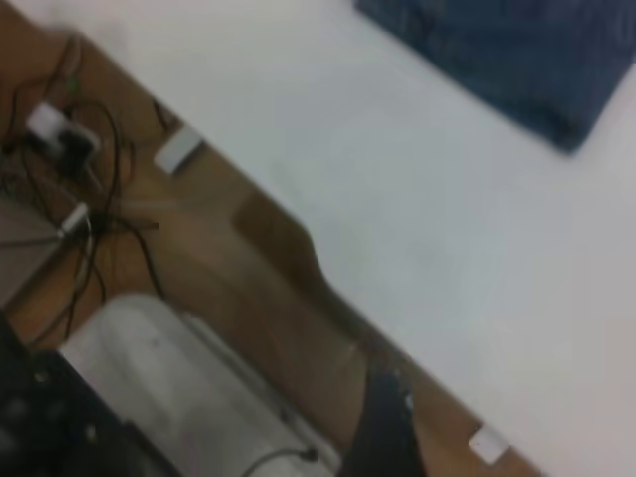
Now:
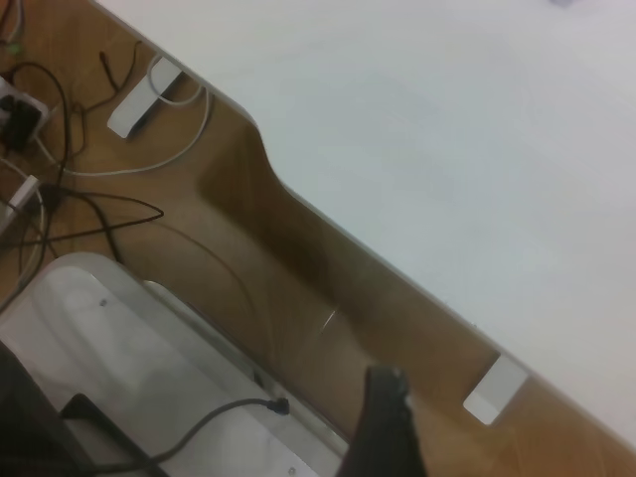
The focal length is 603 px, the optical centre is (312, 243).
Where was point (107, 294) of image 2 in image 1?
[158, 334]
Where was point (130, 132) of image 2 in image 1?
[175, 168]
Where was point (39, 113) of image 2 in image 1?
[92, 145]
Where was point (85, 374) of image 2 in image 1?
[136, 404]
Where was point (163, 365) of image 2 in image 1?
[203, 401]
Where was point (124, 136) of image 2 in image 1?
[170, 171]
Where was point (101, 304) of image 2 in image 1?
[154, 344]
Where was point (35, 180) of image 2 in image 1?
[85, 207]
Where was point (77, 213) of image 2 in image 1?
[121, 239]
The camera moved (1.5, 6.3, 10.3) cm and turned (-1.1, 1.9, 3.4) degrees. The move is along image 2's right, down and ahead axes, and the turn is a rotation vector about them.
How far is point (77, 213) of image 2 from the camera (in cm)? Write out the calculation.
Match in image 1: (121, 239)
Lens distortion: small
Corrected for the turn = (121, 239) rotated by (1.1, -1.9, -3.4) degrees = (98, 239)
Shift in y = 239 − 213 = 26 px
Pixels from centre = 239 − 243 = -4 px
Depth = (focal length × move down − pixels from centre × move ahead) / shift = (603 × 6.3 − (-4) × 10.3) / 26 = (3798.9 − (-41.2)) / 26 = 3840.1 / 26 = 147.7 cm
